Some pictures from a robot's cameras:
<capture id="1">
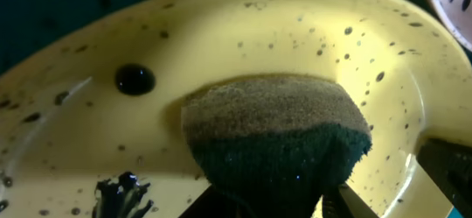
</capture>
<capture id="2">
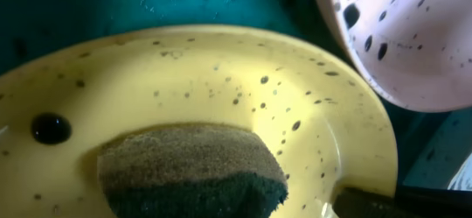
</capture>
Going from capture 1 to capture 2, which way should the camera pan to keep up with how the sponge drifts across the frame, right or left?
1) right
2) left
2

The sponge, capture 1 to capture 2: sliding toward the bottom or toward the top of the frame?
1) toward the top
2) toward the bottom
2

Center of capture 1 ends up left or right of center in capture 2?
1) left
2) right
1

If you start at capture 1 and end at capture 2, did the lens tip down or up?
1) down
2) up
2

